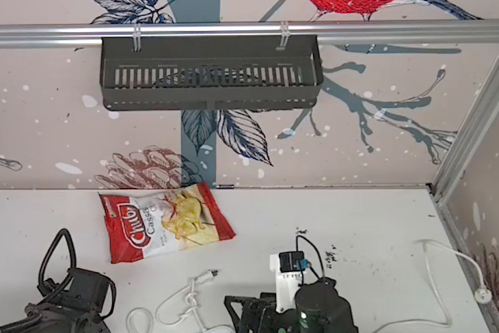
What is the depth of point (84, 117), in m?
1.118
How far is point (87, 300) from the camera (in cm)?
77.7
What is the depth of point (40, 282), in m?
0.867
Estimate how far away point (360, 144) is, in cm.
118.6
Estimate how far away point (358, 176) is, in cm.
125.8
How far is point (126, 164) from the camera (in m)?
1.223
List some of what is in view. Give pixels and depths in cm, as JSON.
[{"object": "white socket cable with plug", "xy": [210, 274], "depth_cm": 104.6}, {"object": "white power strip cable", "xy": [482, 295], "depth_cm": 101.8}, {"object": "red chips bag", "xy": [139, 225], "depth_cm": 109.8}, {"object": "white coiled cable", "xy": [140, 322], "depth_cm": 100.1}]
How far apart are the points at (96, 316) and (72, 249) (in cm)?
15.0
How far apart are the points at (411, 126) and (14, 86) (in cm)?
88.9
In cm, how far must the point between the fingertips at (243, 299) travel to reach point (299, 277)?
13.7
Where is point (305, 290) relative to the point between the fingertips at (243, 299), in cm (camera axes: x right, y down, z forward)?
6.3, -3.6, -17.2
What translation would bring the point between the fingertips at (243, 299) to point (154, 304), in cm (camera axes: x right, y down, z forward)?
-16.0, 3.5, 18.6
